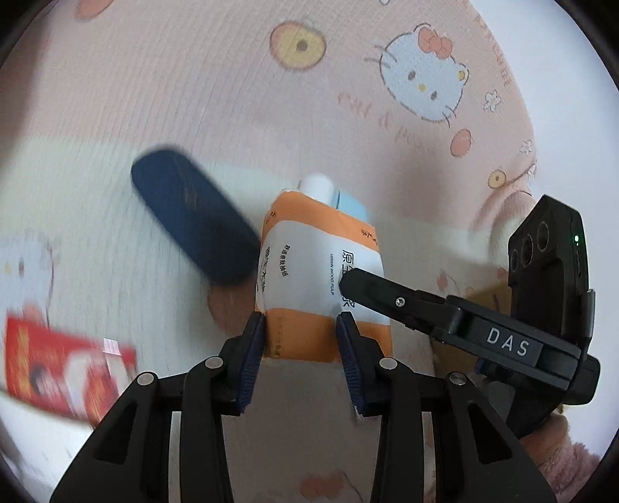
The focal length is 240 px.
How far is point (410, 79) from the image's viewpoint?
0.795ft

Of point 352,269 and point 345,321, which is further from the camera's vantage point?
point 352,269

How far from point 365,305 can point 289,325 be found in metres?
0.044

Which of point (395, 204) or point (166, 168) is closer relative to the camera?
point (166, 168)

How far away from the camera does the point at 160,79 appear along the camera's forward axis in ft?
0.535

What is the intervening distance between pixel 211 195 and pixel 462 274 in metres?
0.531

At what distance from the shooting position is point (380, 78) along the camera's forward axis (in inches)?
9.33

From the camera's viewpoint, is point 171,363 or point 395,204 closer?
point 171,363

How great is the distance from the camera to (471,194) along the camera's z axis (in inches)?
18.45

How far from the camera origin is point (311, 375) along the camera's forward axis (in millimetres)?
201

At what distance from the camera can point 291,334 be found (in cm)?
11.3

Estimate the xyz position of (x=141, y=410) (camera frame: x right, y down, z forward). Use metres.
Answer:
(-0.048, 0.045, 0.047)

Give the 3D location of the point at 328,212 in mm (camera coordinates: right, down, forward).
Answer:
(15, -29, 149)

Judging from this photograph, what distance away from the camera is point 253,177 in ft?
0.874

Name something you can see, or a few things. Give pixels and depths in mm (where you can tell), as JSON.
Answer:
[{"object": "tissue pack", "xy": [310, 271], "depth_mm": 127}, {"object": "red box", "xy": [66, 372]}, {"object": "soft pink cloth", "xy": [217, 97], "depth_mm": 203}]

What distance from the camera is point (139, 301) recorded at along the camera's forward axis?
0.152 m

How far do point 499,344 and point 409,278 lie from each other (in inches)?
11.02

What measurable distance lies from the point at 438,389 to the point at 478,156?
0.548 m
